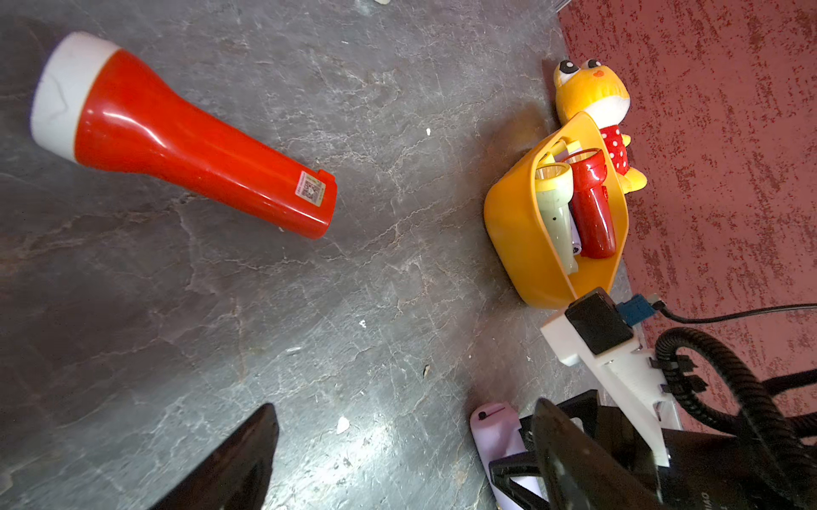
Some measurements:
For the orange-yellow plastic tray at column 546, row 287, what's the left/right correction for the gripper?
Answer: Right by 13.4 centimetres
How far does the orange-yellow plastic tray lie from the point of view of this shot?
Answer: ~27.4 centimetres
